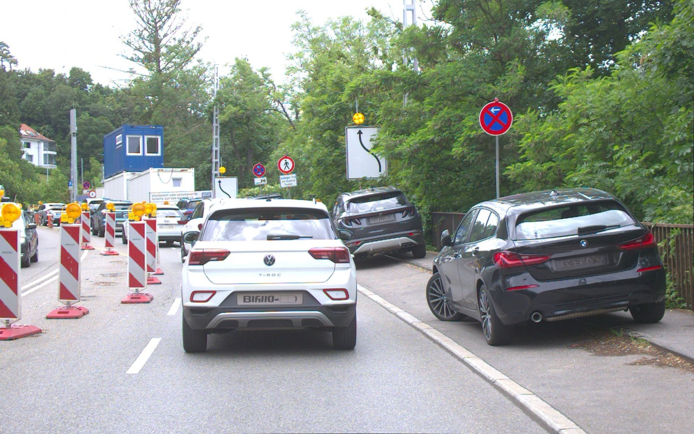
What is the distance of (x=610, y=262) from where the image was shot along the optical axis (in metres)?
11.8

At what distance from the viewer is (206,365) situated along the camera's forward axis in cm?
1171

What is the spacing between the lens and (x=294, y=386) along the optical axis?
10302 millimetres

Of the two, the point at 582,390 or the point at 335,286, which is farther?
the point at 335,286

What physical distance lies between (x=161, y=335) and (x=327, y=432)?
21.7 ft

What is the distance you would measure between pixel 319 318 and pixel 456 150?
1871cm

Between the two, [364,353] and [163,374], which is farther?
[364,353]

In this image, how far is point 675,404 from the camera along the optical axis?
340 inches

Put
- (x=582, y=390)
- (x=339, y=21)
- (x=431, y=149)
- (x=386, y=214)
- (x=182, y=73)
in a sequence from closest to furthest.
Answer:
(x=582, y=390)
(x=386, y=214)
(x=431, y=149)
(x=339, y=21)
(x=182, y=73)

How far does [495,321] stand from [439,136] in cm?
1501

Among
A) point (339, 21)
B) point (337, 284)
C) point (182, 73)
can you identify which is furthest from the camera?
point (182, 73)

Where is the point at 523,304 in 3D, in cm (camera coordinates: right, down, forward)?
(170, 87, 1179)

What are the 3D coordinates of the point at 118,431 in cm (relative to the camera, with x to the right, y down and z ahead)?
(-151, 145, 825)

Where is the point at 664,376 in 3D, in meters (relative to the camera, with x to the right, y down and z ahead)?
(2.55, 1.29, 9.87)

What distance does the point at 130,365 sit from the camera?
38.4 ft

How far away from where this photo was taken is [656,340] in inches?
444

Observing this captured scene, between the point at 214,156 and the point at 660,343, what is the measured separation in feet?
215

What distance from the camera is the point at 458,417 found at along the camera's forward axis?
874 cm

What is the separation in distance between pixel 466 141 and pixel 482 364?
1608 centimetres

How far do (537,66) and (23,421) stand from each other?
23270 mm

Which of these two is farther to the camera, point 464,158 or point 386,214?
point 464,158

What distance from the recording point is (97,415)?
9018 mm

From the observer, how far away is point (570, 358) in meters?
11.4
